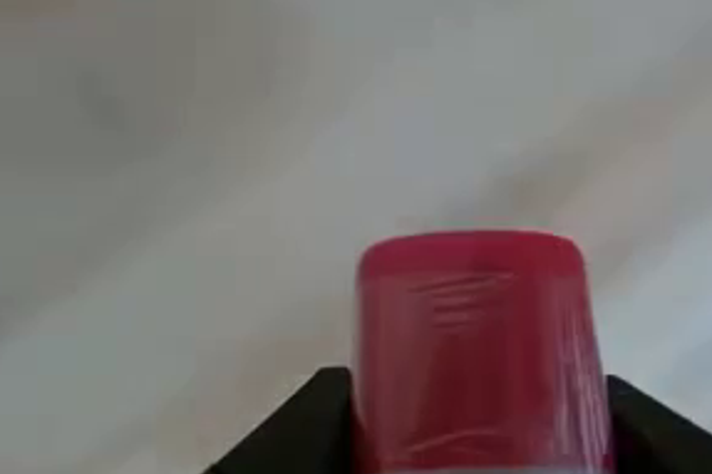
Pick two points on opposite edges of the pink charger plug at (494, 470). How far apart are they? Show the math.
Physical span ~ 2.6 cm
Opposite edges: (358, 470), (611, 470)
Span in the image = 611 - 358 = 253 px
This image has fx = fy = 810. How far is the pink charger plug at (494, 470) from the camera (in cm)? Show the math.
Depth = focal length * physical span / span in the image = 810 * 2.6 / 253 = 8.3 cm
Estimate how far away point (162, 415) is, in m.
0.173
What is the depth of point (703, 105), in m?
0.205
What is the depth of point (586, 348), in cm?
8.8
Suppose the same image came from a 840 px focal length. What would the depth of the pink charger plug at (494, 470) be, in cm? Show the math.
Depth = focal length * physical span / span in the image = 840 * 2.6 / 253 = 8.6 cm
